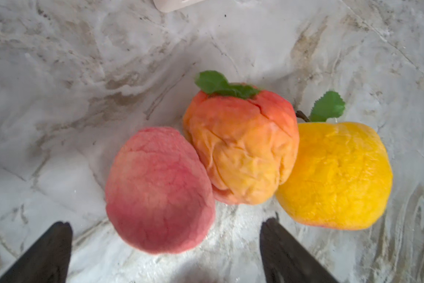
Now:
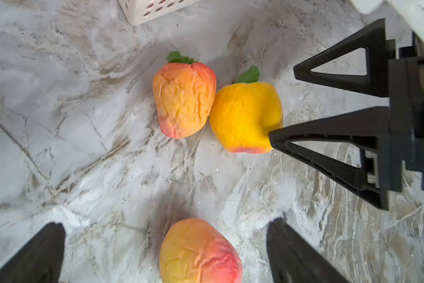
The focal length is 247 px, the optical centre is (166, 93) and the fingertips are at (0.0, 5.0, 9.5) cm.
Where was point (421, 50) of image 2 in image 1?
out of view
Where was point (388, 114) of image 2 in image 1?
out of view
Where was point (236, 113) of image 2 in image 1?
[329, 177]
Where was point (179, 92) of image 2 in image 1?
[249, 161]
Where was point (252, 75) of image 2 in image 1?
[334, 106]
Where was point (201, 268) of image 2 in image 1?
out of view
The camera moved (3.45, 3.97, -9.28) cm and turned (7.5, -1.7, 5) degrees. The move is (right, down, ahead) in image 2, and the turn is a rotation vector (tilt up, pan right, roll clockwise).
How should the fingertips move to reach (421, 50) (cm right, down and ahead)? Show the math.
In image 1: out of view, so can't triangulate
Depth by eye ≈ 17.4 cm
Right of the camera ≈ 18.1 cm
Down from the camera ≈ -2.9 cm
From the fingertips = (right, down, depth) − fingertips = (18.1, -2.9, 17.4) − (0.0, 5.0, 9.5) = (18.1, -7.9, 7.9) cm
Would the fingertips close on that exact spot? no
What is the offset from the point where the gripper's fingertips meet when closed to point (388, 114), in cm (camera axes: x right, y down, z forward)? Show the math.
In image 1: out of view, so can't triangulate
Depth by eye ≈ 14.1 cm
Right of the camera = (x − centre x) × depth / focal length = (388 − 166) × 14.1 / 247 = 12.7 cm
Down from the camera = (y − centre y) × depth / focal length = (114 − 93) × 14.1 / 247 = 1.2 cm
From the fingertips = (right, down, depth) − fingertips = (12.7, 1.2, 14.1) − (0.0, 5.0, 9.5) = (12.7, -3.8, 4.6) cm
Would the fingertips close on that exact spot? no
